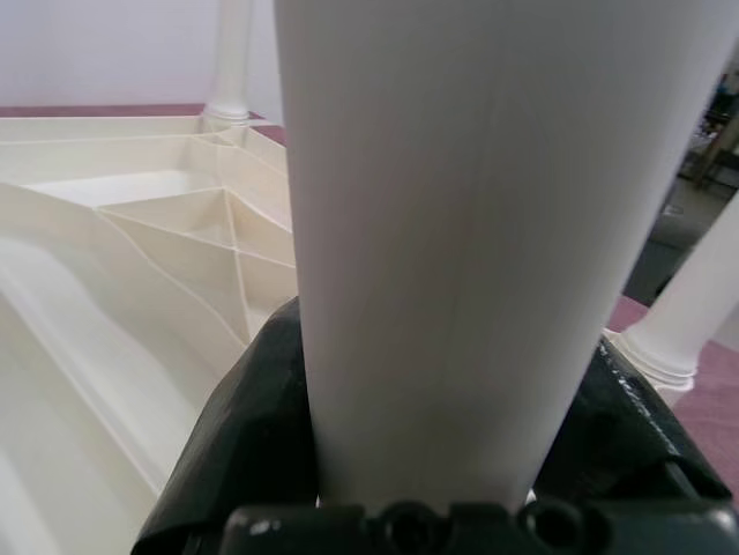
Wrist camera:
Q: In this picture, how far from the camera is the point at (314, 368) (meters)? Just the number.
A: 0.060
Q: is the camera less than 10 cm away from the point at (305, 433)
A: Yep
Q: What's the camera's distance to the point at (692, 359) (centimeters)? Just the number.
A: 31.8
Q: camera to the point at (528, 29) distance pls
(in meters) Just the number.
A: 0.048
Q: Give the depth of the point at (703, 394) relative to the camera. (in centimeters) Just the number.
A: 32.0
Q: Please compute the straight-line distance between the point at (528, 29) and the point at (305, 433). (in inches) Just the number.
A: 2.2
